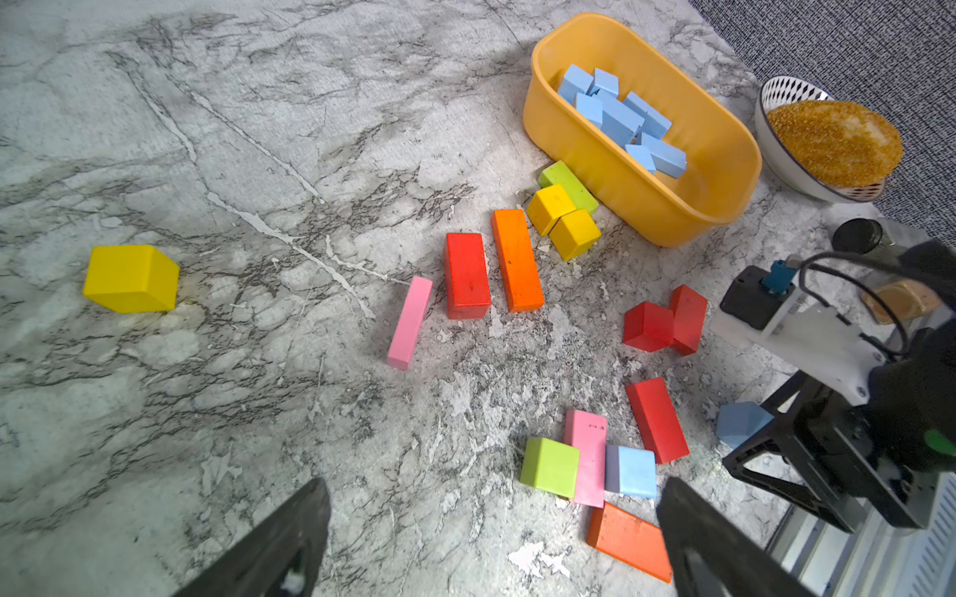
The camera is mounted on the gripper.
(1) depth from camera for the green brick at column 549, row 469
Tell me briefly.
Solution: I'd say 217mm.
(2) Left or right of the claw is the yellow cube at column 131, row 274? Tell me briefly.
Solution: For the yellow cube at column 131, row 274, it's left.
(3) how much do we translate the arm in the plane at right angles to the fingers to target the yellow bin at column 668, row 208
Tell me briefly.
Solution: Shift it 160mm to the right and 24mm up.
(4) How far forward of the tool tip is the yellow cube at column 131, row 274, along the tool axis? Tell me briefly.
Solution: The yellow cube at column 131, row 274: 119mm.
(5) Quick one: lateral offset from the jaws to the green brick at column 549, row 469? Tell me briefly.
Solution: Approximately 39mm to the right.
(6) Hey, is the blue cube at column 629, row 465 within 80mm of your fingertips right now?
Solution: No
